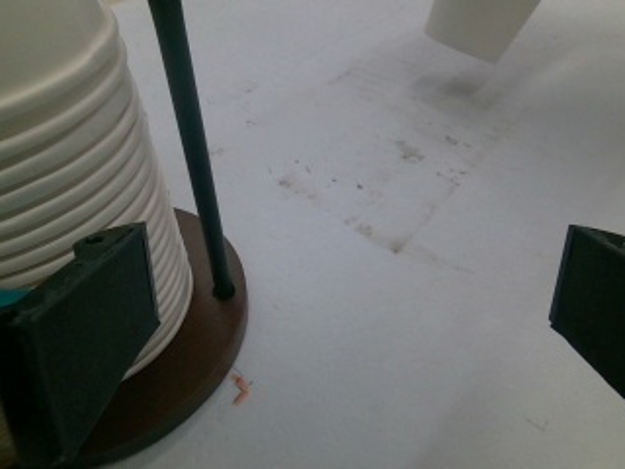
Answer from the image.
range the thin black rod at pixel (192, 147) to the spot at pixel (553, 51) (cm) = 35.8
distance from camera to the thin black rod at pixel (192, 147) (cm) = 11.5
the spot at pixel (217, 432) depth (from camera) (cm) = 13.9
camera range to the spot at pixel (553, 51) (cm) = 35.2
